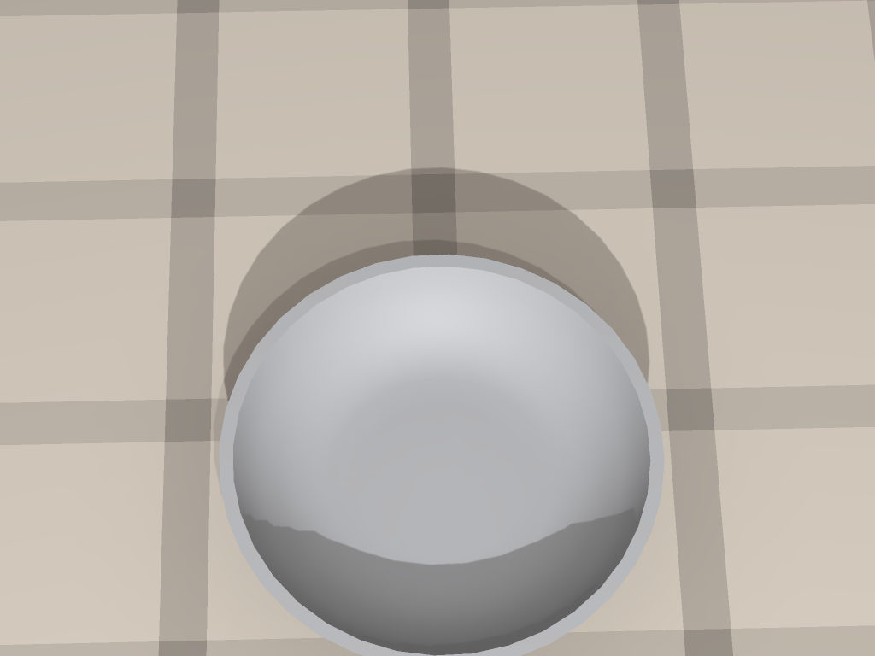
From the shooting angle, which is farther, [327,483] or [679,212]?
[679,212]

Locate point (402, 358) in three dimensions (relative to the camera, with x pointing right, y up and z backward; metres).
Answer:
(-0.008, -0.007, -0.507)

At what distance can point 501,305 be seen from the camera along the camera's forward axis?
503mm

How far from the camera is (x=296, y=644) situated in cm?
48.4

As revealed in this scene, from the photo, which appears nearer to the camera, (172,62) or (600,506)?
(600,506)

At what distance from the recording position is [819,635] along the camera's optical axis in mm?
485

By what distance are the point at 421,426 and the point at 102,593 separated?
0.260 ft

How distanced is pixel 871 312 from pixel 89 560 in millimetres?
187

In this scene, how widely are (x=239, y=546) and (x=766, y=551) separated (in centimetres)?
11.6

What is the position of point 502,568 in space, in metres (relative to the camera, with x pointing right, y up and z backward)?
(0.014, -0.052, -0.487)

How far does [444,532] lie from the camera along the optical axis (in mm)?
491

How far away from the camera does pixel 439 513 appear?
19.38 inches

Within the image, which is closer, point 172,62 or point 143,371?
point 143,371

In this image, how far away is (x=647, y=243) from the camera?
1.722ft

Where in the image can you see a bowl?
(441, 459)

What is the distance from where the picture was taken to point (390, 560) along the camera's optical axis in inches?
19.20

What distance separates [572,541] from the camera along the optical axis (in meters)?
0.487

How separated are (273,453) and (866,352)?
0.138 metres
